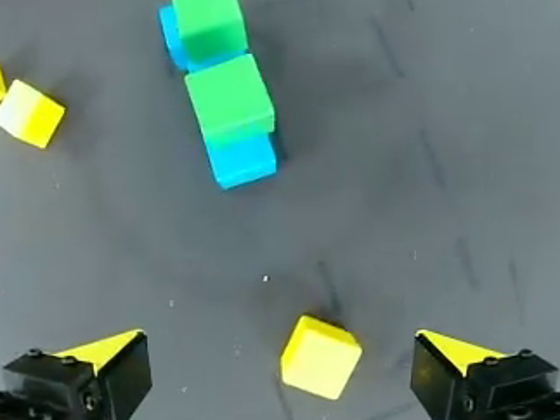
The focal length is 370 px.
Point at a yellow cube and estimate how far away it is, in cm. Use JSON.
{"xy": [26, 115], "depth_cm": 16.6}
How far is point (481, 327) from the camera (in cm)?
19.8
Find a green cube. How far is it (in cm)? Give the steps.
Pixel: (231, 98)
Endpoints: (197, 114), (266, 91)
Apparent size = √((266 - 197)² + (114 - 91)²) = 73 px
Real size ≈ 2.9 cm
Depth = focal length × real size / apparent size = 370 × 2.9 / 73 = 14.7 cm
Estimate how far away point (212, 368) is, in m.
0.190
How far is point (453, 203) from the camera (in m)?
0.203
